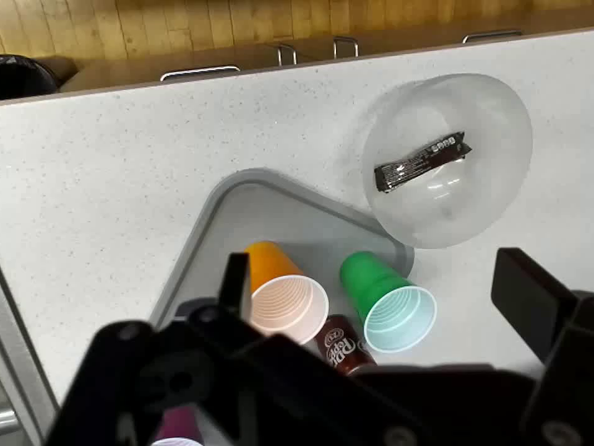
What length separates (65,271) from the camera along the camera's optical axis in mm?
509

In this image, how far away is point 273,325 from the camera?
51.9cm

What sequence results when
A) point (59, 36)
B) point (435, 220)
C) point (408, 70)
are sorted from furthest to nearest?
1. point (59, 36)
2. point (435, 220)
3. point (408, 70)

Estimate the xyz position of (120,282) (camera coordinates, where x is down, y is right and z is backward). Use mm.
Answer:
(71, -210, -534)

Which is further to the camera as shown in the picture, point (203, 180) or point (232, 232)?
point (232, 232)

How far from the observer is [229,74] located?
0.481 meters

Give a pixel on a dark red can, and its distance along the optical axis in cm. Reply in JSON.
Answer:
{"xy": [341, 347], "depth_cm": 58.3}

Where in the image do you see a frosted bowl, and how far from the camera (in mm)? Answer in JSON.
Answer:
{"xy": [497, 124], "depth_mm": 546}

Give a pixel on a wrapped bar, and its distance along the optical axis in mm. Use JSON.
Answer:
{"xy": [422, 160], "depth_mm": 568}

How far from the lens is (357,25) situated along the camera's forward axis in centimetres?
135.1

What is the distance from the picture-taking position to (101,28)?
116.0cm

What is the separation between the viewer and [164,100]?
1.524 feet

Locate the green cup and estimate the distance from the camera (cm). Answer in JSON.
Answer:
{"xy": [370, 275], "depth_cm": 55.1}

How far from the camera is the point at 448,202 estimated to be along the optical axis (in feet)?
1.925

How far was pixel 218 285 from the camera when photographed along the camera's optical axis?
0.571 m

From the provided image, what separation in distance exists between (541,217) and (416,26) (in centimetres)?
89.8

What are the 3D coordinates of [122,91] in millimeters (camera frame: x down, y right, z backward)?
(-132, -176, -450)

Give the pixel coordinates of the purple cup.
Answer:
(179, 425)

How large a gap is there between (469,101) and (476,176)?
0.315ft

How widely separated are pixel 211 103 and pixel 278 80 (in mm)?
77

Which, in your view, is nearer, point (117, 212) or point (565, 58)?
point (117, 212)

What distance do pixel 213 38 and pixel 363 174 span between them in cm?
91.8
